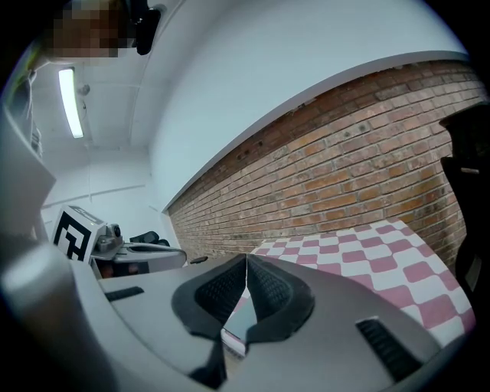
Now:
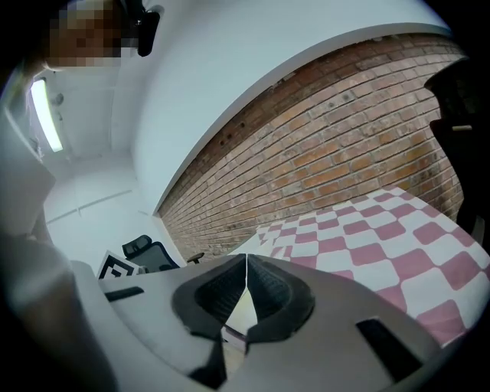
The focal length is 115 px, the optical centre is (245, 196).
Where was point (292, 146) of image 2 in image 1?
[305, 170]
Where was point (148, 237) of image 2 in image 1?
[155, 234]
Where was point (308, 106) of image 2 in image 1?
[325, 133]
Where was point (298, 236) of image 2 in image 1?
[299, 256]
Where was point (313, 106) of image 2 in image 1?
[329, 134]
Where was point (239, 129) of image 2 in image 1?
[256, 147]
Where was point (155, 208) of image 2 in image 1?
[165, 206]
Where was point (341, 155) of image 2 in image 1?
[351, 184]
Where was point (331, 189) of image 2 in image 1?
[337, 215]
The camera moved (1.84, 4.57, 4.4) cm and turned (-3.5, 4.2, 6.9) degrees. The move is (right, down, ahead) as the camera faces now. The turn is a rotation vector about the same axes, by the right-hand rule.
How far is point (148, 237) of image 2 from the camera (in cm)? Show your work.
Match in image 1: (155, 234)
Lens distortion: too large to triangulate
Estimated depth ≈ 105.0 cm
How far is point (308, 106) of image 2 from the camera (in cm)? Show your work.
Match in image 1: (325, 133)
Lens distortion: too large to triangulate
Estimated depth ≈ 42.4 cm
